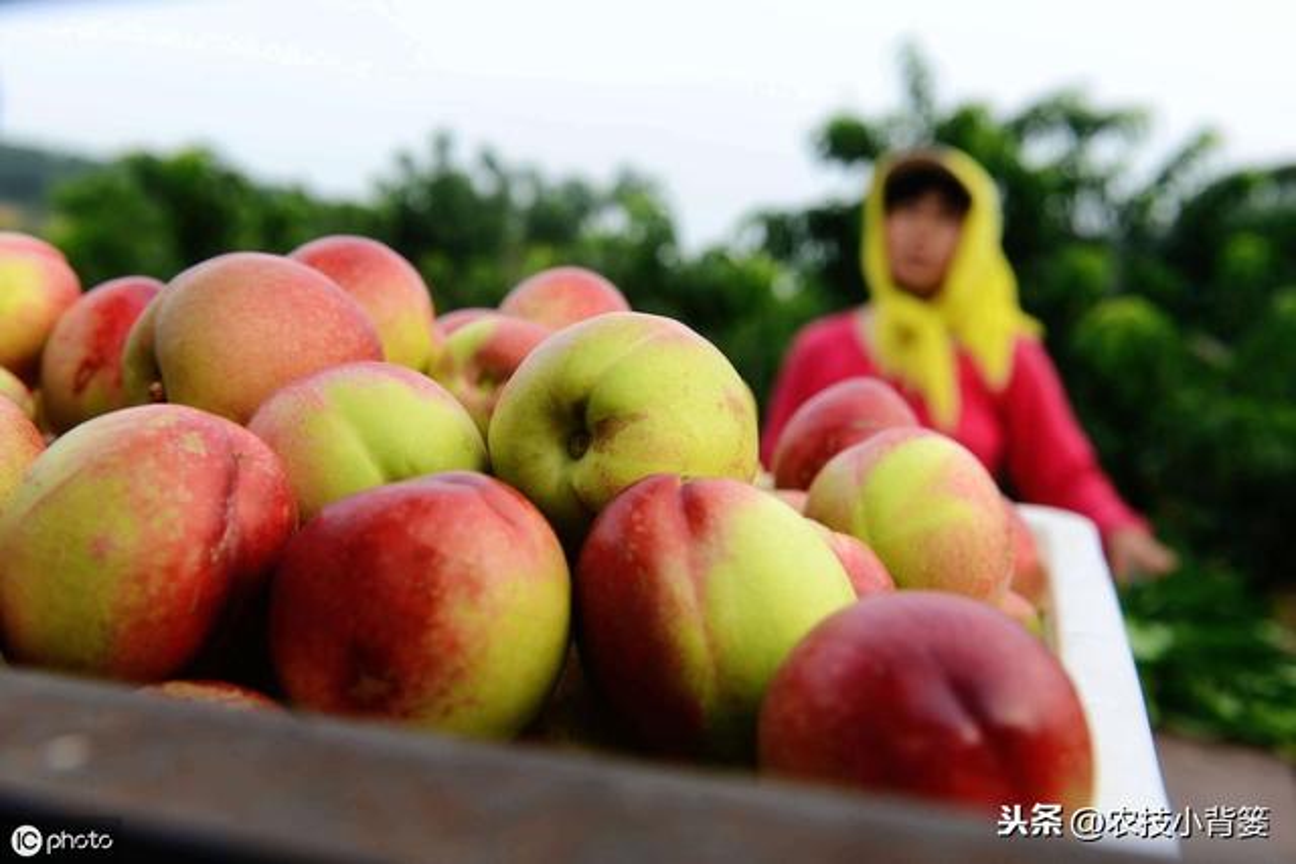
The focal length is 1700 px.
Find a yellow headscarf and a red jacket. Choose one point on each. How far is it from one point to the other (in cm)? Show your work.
Yellow headscarf: at (956, 300), depth ~ 261.7 cm
Red jacket: at (985, 419), depth ~ 257.6 cm
Gap in the image plane ~ 18.8 cm
Depth gap = 261.7 - 257.6 = 4.1 cm
Straight-line distance = sqrt(gap in the image plane**2 + depth gap**2) = sqrt(18.8**2 + 4.1**2) = 19.2 cm
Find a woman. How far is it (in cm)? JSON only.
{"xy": [960, 347], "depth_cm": 260.5}
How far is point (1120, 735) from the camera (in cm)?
132.7
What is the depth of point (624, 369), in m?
1.34
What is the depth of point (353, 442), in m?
1.33
